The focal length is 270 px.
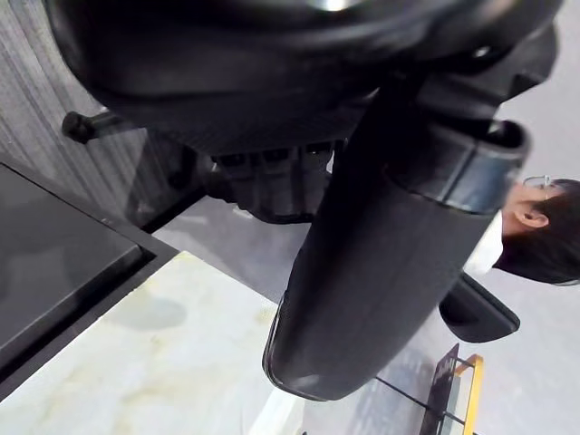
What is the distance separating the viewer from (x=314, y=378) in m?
0.072

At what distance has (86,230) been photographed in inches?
10.21

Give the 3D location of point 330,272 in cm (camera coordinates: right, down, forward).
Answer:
(0.6, 0.9, 5.7)

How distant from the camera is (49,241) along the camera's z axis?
0.246m

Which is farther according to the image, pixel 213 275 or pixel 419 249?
pixel 213 275

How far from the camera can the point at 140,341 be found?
7.60 inches

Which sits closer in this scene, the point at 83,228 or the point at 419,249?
the point at 419,249

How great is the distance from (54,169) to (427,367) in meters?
0.991

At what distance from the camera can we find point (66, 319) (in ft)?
0.670

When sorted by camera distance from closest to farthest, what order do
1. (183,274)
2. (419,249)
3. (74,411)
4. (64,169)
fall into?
1. (419,249)
2. (74,411)
3. (183,274)
4. (64,169)

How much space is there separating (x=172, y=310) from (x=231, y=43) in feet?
0.701

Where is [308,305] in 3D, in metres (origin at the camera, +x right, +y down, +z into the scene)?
(0.001, 0.018, 0.063)

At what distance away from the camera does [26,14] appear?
524 millimetres

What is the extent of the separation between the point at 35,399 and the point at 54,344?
0.035m

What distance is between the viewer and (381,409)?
0.594 m

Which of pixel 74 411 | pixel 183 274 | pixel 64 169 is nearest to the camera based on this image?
pixel 74 411

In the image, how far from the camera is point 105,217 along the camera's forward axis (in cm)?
27.4

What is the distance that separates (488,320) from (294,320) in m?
0.402

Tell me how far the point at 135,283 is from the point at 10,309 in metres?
0.085

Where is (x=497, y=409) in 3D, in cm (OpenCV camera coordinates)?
(38.9, 36.0, 54.4)

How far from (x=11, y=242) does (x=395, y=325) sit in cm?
33.5

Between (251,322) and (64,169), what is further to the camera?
(64,169)

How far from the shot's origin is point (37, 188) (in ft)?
0.966
